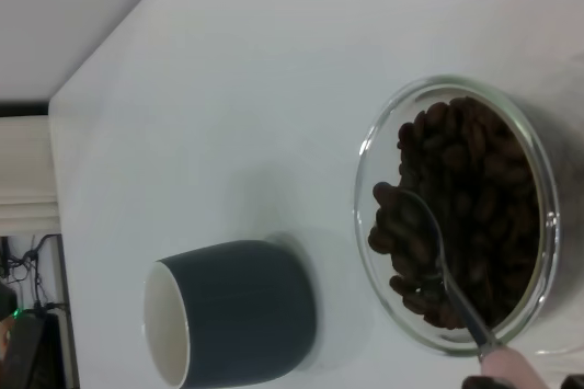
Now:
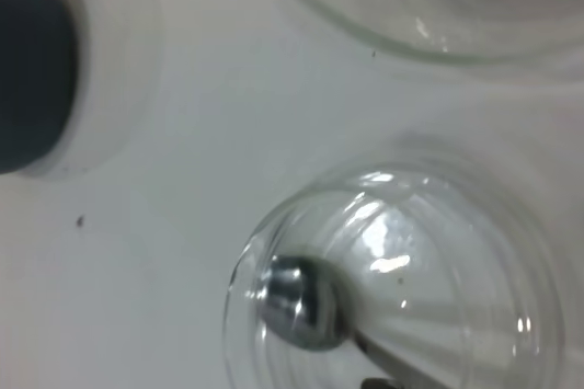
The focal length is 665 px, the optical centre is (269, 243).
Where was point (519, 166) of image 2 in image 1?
out of view
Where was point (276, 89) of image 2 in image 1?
hidden
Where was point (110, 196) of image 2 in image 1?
[356, 384]
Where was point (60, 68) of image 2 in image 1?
[304, 303]
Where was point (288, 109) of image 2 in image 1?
hidden
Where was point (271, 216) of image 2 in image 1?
out of view
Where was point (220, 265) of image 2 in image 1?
out of view
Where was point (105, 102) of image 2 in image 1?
[338, 319]
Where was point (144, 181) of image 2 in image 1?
[377, 374]
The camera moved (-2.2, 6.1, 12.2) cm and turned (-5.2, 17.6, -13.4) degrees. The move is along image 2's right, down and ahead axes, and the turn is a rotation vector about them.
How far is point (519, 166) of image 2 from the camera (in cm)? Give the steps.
In image 1: out of view, so can't triangulate
Estimated depth ≈ 15.8 cm
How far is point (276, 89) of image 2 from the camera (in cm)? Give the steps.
In image 1: hidden, so can't triangulate
Estimated depth ≈ 21.0 cm
